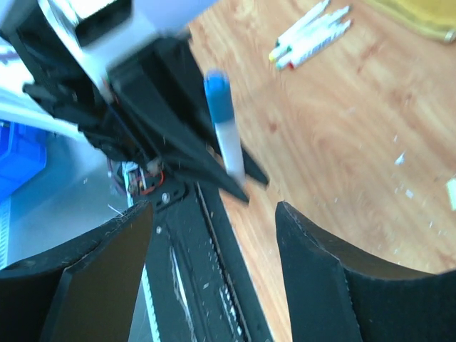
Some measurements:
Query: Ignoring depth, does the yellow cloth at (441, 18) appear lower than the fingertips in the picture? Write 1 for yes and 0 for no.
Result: 0.
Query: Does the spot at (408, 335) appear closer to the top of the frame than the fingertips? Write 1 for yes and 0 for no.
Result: 0.
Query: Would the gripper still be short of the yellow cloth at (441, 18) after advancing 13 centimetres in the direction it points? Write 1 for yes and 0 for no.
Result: 1
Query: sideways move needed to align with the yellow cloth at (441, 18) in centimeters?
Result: Right 27.6 centimetres.
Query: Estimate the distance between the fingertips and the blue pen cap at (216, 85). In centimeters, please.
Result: 5.9 centimetres.
